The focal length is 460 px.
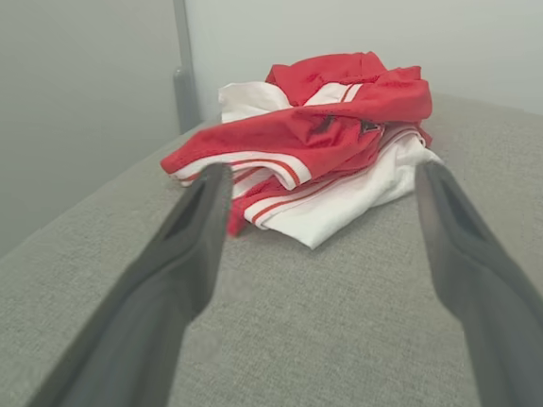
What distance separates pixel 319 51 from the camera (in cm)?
78.8

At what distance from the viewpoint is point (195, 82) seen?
1.00 m

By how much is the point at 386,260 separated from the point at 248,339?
0.315ft

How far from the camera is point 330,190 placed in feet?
1.07

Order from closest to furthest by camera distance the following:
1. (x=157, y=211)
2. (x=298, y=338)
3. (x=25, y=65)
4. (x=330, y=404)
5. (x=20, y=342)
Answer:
(x=330, y=404) < (x=298, y=338) < (x=20, y=342) < (x=157, y=211) < (x=25, y=65)

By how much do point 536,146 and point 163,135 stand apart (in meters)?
0.75

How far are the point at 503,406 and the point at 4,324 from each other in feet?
1.02

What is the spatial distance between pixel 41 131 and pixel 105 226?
1.539 feet

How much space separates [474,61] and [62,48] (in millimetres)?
631

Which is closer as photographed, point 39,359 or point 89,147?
point 39,359

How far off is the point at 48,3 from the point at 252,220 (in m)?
0.57

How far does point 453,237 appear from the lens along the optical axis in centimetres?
8.0

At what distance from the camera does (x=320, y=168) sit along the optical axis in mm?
310

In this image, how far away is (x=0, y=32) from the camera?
644 mm

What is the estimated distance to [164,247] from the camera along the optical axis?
8.6 cm

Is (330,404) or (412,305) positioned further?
(412,305)

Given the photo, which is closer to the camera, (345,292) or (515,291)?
(515,291)

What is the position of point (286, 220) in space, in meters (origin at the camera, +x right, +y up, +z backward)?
(0.009, -0.011, -0.304)

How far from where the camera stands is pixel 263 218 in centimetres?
30.6

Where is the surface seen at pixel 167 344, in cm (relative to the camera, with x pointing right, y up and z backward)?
(-1.6, -2.2, -7.8)

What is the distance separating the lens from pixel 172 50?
2.993 ft

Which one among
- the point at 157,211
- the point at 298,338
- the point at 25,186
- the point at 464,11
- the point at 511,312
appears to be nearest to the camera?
the point at 511,312

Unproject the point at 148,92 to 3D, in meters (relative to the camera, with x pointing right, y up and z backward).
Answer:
(-0.235, 0.214, -0.902)
